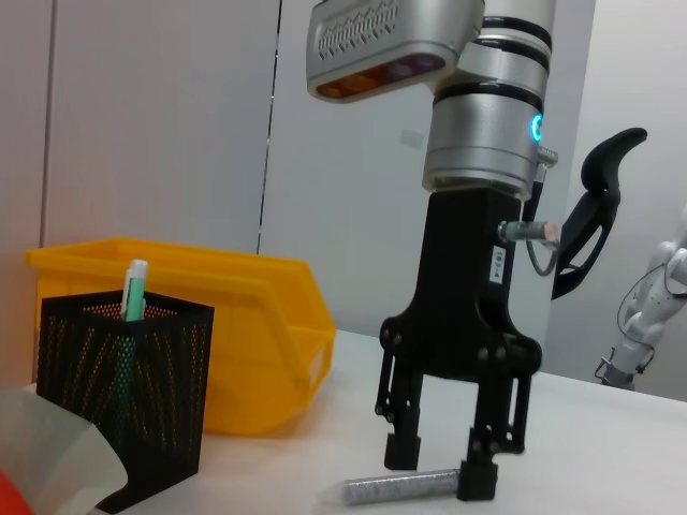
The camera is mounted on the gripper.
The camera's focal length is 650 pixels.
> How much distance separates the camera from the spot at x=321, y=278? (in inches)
36.2in.
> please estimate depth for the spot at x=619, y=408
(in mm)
663mm.
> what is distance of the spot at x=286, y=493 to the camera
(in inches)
16.3in.
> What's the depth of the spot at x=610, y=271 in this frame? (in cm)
247.4cm.
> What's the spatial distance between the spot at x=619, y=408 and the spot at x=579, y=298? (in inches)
77.0in.
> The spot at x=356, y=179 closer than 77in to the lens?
Yes.
